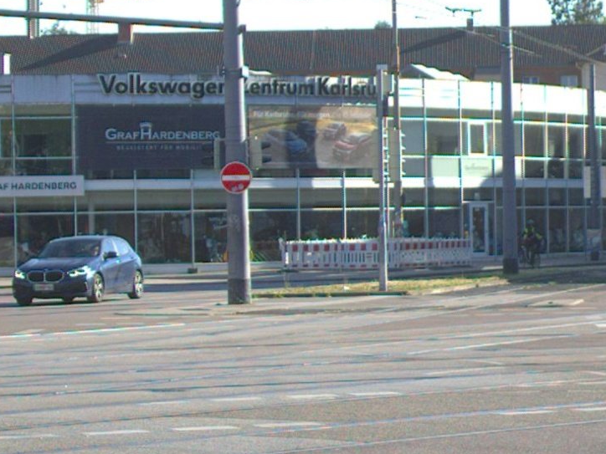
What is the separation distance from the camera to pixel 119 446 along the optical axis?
66.1 feet

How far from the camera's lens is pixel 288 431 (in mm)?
21507

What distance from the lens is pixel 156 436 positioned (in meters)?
21.0

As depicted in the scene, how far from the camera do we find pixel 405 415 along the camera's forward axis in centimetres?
2309

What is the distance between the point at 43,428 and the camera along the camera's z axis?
72.7ft

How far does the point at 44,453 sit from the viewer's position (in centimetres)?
1947

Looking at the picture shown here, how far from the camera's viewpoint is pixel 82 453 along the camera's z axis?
63.6 ft

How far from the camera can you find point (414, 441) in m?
20.3

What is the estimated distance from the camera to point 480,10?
182 feet
